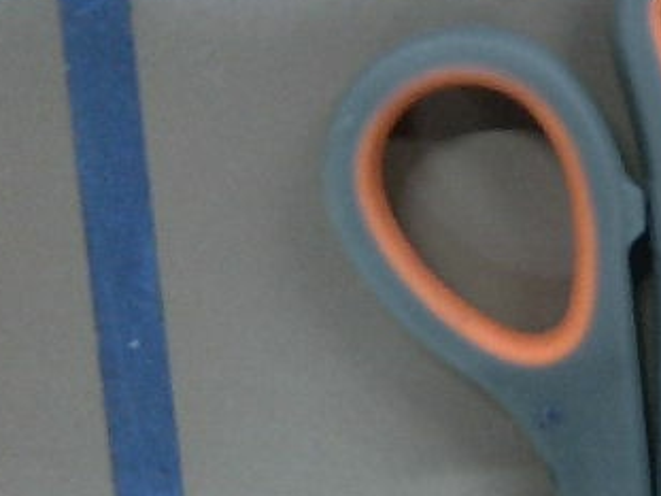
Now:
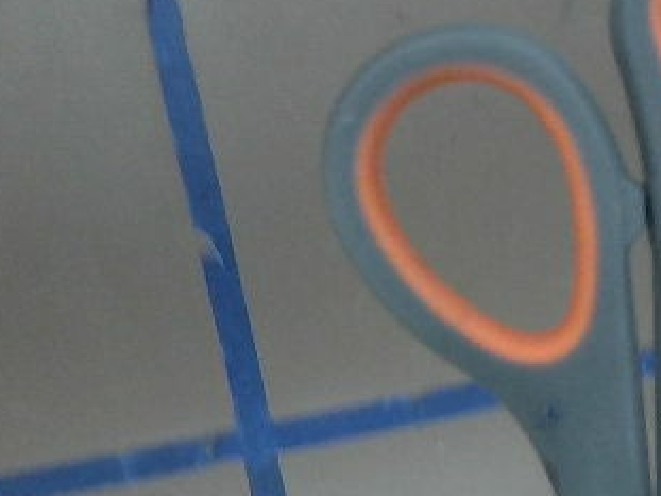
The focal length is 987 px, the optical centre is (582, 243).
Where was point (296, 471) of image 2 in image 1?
[170, 47]
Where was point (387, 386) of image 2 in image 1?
out of view
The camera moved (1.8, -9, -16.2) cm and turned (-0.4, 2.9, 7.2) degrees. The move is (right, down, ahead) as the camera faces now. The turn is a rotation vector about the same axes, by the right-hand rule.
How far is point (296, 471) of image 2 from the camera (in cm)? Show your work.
In image 1: (170, 47)
Lens distortion: small
Without the rotation = (170, 47) rotated by (0.4, -2.9, -7.2) degrees = (87, 93)
Shift in y = 93 - 471 = -378 px
Pixels from centre = 93 - 243 = -150 px
Depth = (focal length * move down - pixels from centre * move ahead) / shift = (987 * (-9) - (-150) * (-16.2)) / (-378) = (-8883 - 2430) / (-378) = -11313 / (-378) = 29.9 cm
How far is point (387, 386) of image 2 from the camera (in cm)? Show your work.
In image 1: out of view, so can't triangulate
Estimated depth ~ 29.9 cm
